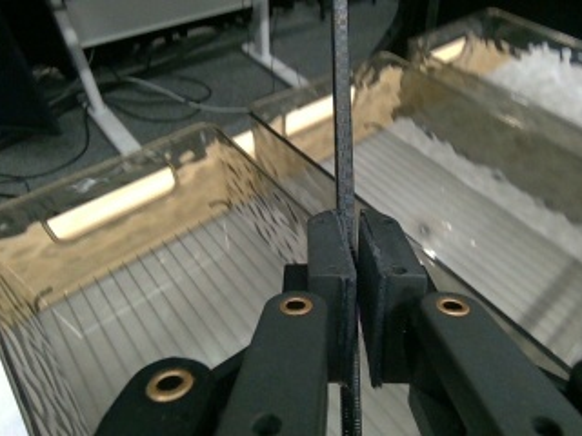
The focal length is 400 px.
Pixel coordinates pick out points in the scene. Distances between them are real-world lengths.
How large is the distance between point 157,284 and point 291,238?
9.9 centimetres

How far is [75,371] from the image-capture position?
0.238m

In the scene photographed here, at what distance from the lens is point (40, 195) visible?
23.3cm

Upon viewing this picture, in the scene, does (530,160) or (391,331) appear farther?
(530,160)

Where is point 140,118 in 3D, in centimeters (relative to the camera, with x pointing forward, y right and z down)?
(153.2, -56.7, -37.6)

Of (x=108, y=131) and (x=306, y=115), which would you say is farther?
(x=108, y=131)

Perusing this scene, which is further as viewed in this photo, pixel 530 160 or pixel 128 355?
pixel 530 160

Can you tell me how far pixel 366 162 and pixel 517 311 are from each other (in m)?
0.177

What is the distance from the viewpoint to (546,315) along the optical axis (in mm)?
264

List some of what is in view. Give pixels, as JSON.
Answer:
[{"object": "black chopstick", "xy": [342, 109]}]

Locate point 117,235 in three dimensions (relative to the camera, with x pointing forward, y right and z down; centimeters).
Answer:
(28.2, -12.0, 1.2)

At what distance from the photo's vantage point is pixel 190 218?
0.311 m

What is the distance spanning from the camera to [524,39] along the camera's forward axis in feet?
1.372

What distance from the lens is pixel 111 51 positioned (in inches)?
69.19

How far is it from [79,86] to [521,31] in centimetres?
165.1

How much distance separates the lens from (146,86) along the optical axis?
166.9 cm

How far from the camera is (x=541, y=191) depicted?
0.296 meters

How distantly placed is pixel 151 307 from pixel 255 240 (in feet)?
0.280
